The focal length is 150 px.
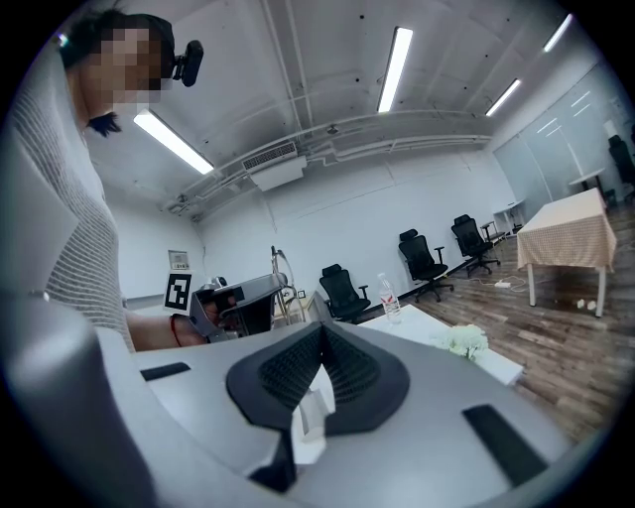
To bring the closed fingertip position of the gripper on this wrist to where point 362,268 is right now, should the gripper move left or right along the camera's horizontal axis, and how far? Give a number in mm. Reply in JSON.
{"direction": "right", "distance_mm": 752}

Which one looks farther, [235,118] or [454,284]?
[454,284]

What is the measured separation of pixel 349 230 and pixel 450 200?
2.487 meters

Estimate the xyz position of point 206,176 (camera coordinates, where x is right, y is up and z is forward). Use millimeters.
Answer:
(-1766, 1106, 1851)

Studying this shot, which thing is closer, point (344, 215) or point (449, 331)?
point (449, 331)

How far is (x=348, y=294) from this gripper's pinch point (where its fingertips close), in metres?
2.379

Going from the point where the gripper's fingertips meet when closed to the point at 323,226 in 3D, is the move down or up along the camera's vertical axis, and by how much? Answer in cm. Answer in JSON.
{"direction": "up", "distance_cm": 44.9}

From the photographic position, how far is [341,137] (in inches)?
102.69

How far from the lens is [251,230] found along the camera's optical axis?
112.09 inches

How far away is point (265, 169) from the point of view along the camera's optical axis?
2.223 m

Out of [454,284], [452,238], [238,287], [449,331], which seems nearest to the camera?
[238,287]

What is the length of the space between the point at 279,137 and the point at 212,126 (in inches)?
44.11

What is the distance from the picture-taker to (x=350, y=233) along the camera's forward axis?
8.980 ft

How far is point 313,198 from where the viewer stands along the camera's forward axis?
9.330 ft

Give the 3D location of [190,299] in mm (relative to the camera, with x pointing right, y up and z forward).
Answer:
(-186, -73, 166)

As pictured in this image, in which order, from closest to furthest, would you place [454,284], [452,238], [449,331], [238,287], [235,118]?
1. [238,287]
2. [449,331]
3. [235,118]
4. [454,284]
5. [452,238]

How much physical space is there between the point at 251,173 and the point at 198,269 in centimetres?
222.2

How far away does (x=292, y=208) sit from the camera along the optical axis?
2845 millimetres

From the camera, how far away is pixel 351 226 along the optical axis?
2750 mm

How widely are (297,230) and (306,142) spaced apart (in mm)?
1627

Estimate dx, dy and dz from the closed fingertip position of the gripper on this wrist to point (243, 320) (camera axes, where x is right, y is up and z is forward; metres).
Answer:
(-0.109, -0.056, 0.089)

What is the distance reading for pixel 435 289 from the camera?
210.3 centimetres

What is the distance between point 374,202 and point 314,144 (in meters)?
1.568

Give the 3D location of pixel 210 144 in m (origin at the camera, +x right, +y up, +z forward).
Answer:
(-1.751, 1.638, 1.770)

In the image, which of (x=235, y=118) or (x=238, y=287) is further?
(x=235, y=118)

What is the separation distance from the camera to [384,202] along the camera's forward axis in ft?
9.073

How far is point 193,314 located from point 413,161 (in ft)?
13.305
